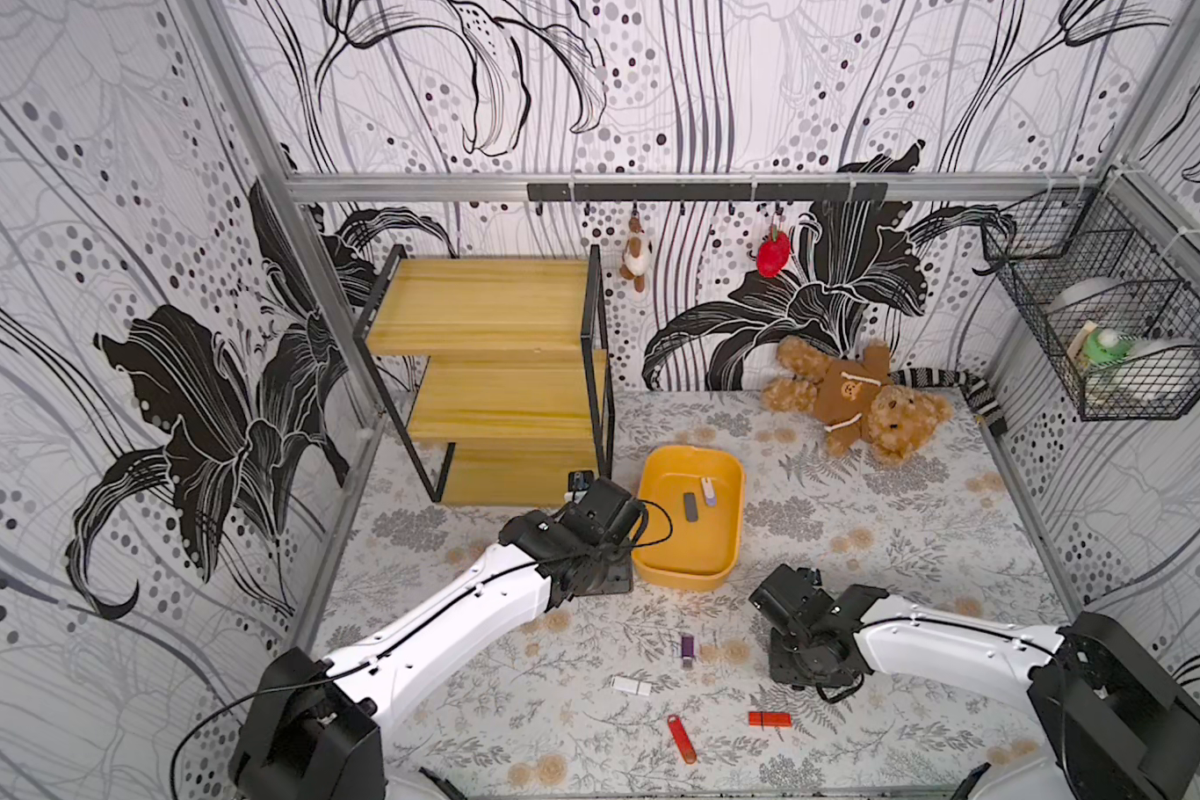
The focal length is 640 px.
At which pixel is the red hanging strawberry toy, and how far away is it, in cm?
(772, 254), 96.1 cm
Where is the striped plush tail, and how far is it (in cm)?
(980, 396), 123.5 cm
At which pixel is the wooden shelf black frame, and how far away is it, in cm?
(517, 360), 106.1 cm
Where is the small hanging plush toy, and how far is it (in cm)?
(636, 254), 94.7 cm
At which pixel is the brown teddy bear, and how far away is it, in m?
(856, 399), 1.117 m
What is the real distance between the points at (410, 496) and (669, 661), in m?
0.52
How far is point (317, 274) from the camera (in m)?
1.03
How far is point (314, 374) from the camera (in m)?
1.07
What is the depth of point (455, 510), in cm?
107.2
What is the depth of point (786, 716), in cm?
85.4
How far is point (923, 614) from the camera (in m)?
0.59
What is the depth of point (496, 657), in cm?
91.1
